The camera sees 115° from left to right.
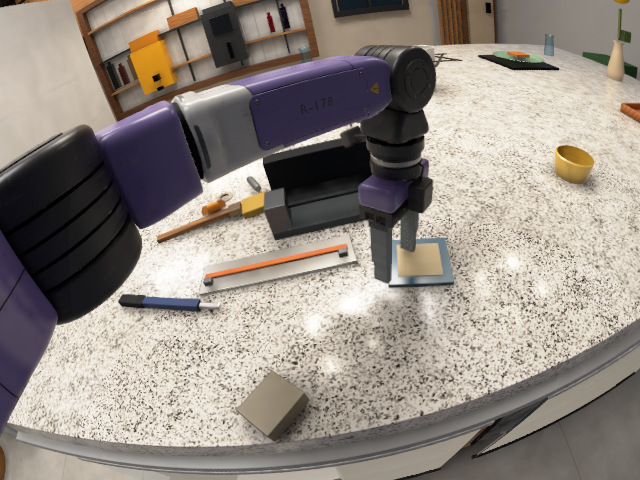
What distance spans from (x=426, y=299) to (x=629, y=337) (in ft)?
1.27

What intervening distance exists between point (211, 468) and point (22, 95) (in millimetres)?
2581

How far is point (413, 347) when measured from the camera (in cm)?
38.9

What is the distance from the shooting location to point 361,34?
10.579 feet

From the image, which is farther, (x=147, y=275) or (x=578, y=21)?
(x=578, y=21)

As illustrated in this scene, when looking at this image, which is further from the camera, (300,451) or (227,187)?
(227,187)

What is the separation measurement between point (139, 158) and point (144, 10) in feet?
11.97

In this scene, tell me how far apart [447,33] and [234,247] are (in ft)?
12.95

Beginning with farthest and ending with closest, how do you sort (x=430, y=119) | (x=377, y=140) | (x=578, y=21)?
(x=578, y=21), (x=430, y=119), (x=377, y=140)

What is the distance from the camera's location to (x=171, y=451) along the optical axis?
1.152ft

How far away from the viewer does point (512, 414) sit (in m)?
0.62

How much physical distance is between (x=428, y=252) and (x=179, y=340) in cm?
42.7

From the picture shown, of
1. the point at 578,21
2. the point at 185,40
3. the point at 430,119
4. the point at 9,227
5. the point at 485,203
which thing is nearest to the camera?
the point at 9,227

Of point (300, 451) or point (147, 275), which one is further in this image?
point (147, 275)

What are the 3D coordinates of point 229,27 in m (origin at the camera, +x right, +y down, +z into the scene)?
(-0.878, -2.060, 2.545)

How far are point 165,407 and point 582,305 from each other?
0.63 m

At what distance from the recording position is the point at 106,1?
2.19 m

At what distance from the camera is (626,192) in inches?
19.64

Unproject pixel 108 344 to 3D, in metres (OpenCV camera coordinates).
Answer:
(-0.390, 0.193, 0.479)

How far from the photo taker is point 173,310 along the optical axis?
51.8cm

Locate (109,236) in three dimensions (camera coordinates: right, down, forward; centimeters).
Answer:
(-12.0, -0.2, 15.6)

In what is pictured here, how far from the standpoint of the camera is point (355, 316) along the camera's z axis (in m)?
0.45

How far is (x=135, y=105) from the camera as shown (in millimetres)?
3045
